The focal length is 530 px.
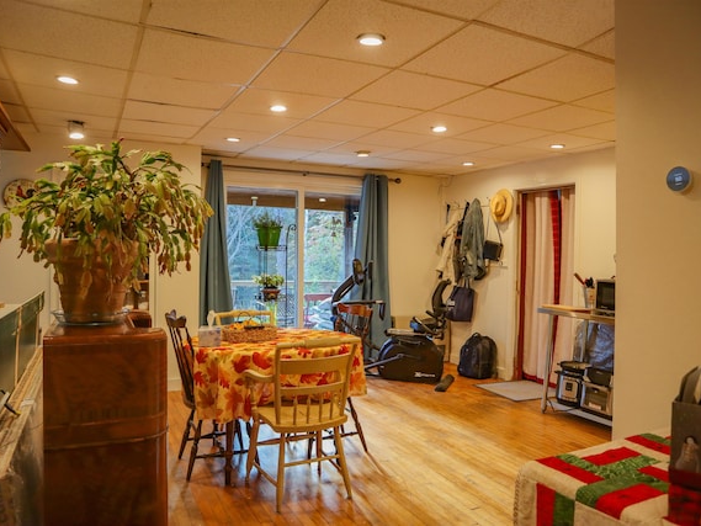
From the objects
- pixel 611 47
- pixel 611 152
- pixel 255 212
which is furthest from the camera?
pixel 255 212

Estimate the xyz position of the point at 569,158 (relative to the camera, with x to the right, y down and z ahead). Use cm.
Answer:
(218, -104, 525)

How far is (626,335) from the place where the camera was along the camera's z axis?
6.28 feet

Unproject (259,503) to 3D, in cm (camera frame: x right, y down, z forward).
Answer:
(-49, 129, 284)

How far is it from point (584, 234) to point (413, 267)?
2261mm

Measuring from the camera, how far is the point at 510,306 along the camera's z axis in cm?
588

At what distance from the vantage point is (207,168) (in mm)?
5561

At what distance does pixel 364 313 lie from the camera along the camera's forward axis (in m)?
4.30

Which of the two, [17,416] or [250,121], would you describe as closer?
[17,416]

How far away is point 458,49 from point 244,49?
3.44ft

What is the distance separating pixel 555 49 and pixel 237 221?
4087 mm

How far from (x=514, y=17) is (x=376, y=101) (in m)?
1.36

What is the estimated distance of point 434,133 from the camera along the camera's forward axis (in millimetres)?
4385

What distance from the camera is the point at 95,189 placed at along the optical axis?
4.91 ft

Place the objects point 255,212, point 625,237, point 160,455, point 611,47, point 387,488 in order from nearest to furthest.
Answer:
1. point 160,455
2. point 625,237
3. point 611,47
4. point 387,488
5. point 255,212

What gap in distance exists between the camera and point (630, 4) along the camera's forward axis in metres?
1.89

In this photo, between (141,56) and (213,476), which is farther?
(213,476)

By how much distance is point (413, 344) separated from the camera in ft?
18.5

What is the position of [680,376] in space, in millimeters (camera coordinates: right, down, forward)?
(1081, 371, 1733)

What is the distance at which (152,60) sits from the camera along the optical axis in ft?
9.02

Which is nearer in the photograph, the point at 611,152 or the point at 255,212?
the point at 611,152

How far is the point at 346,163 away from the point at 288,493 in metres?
3.97

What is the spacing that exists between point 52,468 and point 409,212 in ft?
18.8
